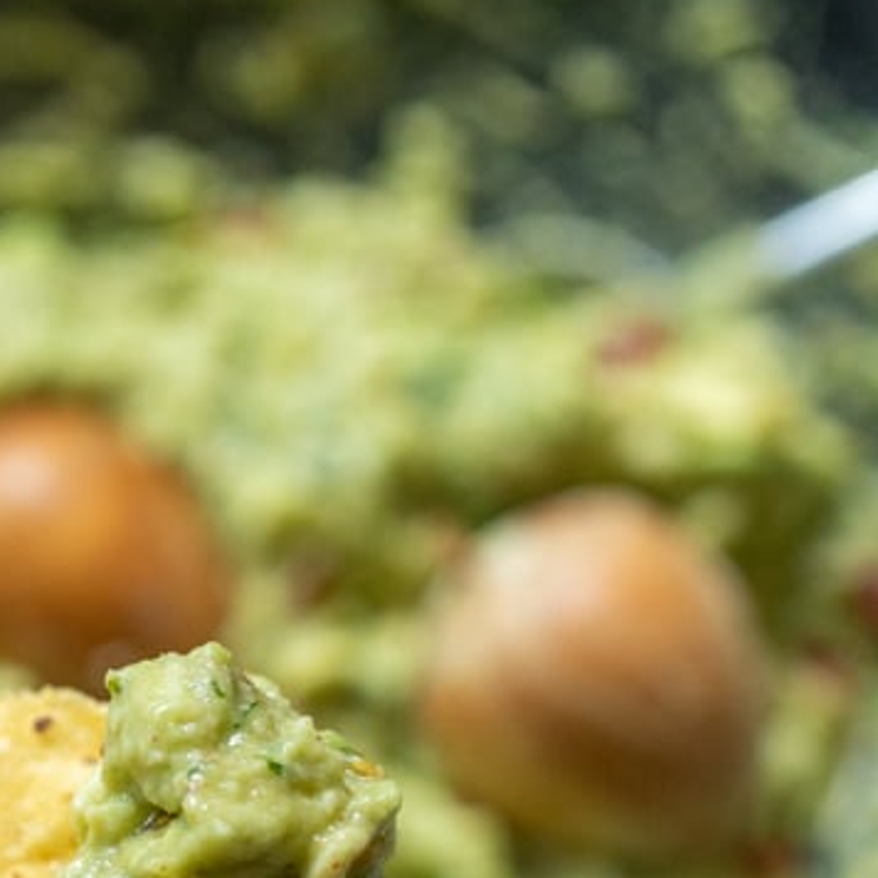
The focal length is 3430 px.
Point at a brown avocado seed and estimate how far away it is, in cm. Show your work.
Pixel: (598, 681)
Endpoints: (504, 519), (701, 854)
Size in the image = √((701 − 504)² + (854 − 519)²) = 389 px
Actual size ≈ 3.9 cm
Distance from the camera = focal length × actual size ÷ size in the image = 3430 × 3.9 ÷ 389 = 34.4 cm
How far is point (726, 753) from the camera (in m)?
0.347
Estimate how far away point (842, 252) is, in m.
0.382
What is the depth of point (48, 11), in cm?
39.8
